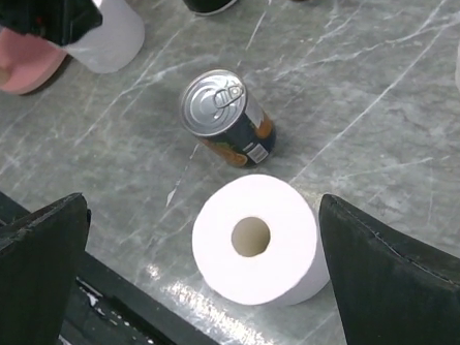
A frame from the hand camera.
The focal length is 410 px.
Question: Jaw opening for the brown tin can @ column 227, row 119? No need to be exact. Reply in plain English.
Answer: The brown tin can @ column 227, row 119 is roughly 0.07 m across.

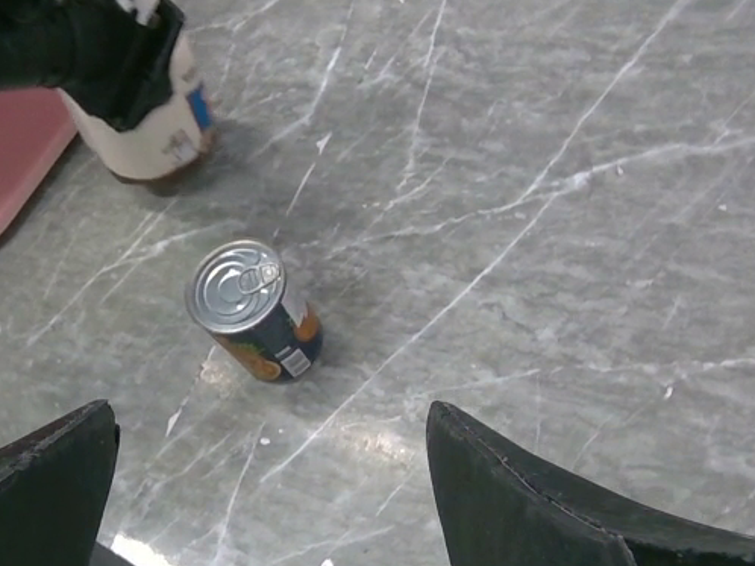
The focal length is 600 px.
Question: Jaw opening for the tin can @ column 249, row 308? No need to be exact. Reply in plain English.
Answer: The tin can @ column 249, row 308 is roughly 0.06 m across.

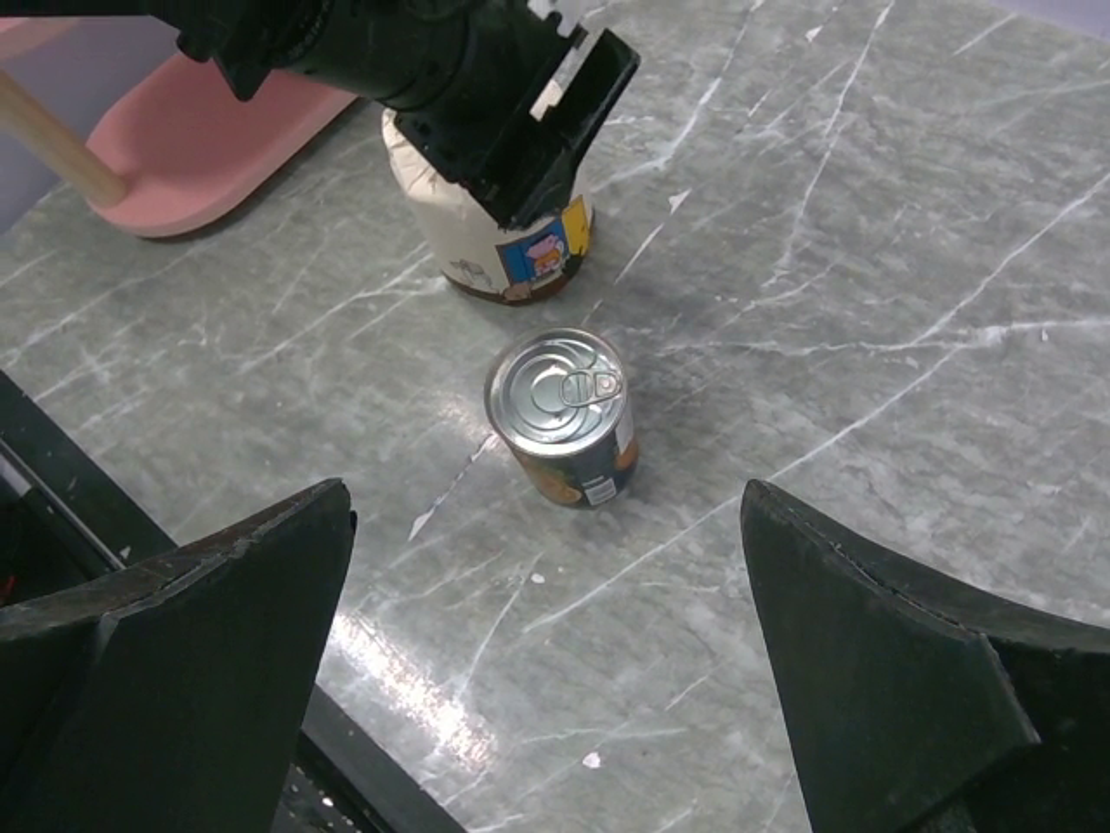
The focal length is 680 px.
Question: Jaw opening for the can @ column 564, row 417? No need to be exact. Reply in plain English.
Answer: The can @ column 564, row 417 is roughly 0.07 m across.

